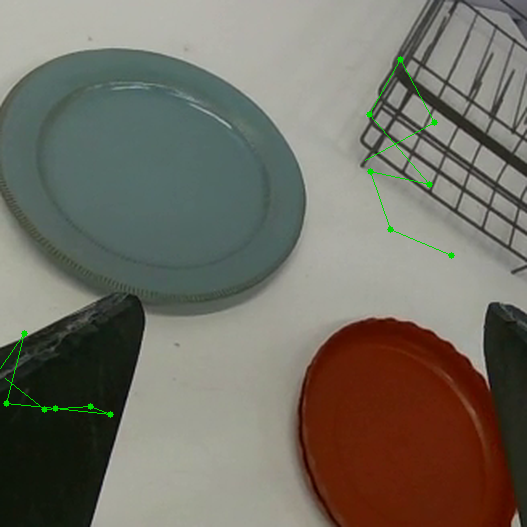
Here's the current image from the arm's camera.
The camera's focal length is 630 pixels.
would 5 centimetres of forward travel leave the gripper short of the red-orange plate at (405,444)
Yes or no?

Yes.

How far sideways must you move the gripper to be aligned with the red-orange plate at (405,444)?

5.4 centimetres to the right.

